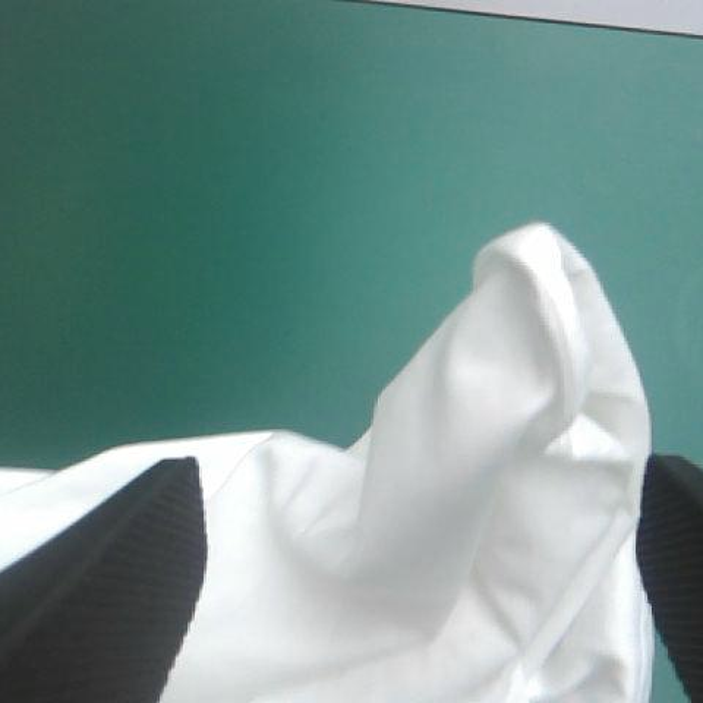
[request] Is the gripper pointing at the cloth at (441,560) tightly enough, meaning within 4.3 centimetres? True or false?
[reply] false
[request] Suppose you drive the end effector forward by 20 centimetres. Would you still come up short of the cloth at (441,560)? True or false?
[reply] false
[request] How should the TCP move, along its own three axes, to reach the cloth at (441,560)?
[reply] 0.9 centimetres to the right, then 8.9 centimetres down, then 9.6 centimetres forward
